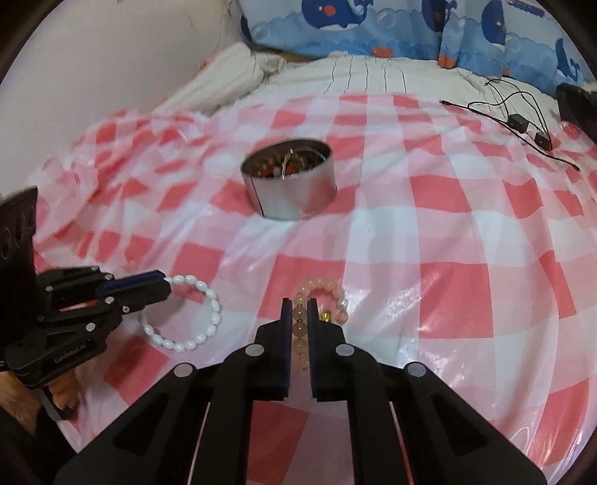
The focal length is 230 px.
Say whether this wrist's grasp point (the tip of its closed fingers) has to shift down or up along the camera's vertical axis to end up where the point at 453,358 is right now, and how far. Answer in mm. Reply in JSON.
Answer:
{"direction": "down", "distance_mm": 29}

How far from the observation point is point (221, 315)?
166 mm

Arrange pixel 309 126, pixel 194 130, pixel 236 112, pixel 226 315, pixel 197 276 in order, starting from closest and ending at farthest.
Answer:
1. pixel 226 315
2. pixel 197 276
3. pixel 309 126
4. pixel 236 112
5. pixel 194 130

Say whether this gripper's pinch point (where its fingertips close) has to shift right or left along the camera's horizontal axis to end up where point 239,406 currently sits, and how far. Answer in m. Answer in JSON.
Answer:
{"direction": "left", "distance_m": 0.018}

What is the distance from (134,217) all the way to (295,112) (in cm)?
33.2

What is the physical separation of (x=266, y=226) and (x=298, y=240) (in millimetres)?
44

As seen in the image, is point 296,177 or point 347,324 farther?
point 296,177

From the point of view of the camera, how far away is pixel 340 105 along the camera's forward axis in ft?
1.245

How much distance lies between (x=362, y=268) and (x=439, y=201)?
0.099m

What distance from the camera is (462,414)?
41mm

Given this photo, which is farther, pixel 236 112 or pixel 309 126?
pixel 236 112

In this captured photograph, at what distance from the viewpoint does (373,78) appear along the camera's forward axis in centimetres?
49.8

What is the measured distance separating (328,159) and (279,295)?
13.2 centimetres

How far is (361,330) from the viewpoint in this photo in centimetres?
13.4

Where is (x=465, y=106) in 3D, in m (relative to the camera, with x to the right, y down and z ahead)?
(0.391, -0.341, 0.354)

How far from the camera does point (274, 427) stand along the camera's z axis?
10.5 centimetres

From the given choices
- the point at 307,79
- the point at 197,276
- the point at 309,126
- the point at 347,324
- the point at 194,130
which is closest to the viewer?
the point at 347,324

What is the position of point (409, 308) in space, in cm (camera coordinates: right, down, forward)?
(7.0, 3.7, 13.2)

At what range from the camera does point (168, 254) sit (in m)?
0.215

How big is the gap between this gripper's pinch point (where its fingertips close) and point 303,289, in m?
0.033

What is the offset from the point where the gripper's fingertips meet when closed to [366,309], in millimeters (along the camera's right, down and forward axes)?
(42, 2, 12)

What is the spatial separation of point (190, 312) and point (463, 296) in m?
0.206

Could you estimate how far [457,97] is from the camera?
1.231ft

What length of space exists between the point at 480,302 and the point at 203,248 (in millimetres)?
239

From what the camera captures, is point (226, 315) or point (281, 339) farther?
point (226, 315)

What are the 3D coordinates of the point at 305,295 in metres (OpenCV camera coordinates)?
(0.004, 0.031, 0.158)

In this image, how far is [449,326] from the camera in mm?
117
